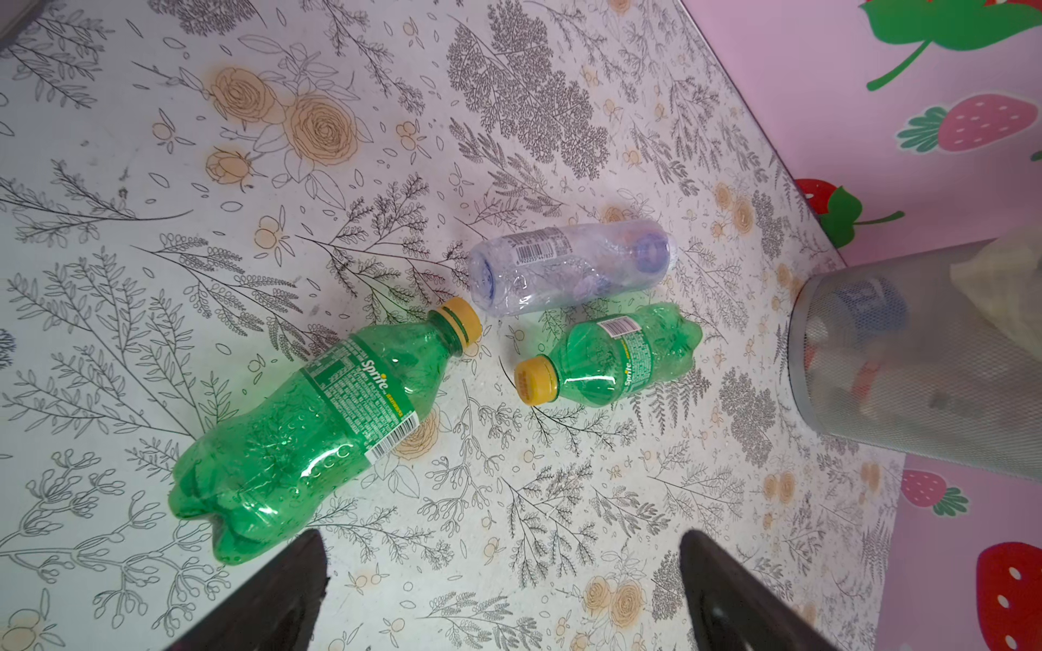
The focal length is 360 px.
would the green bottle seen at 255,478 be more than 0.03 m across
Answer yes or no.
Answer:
yes
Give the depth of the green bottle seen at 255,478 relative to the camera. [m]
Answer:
0.157 m
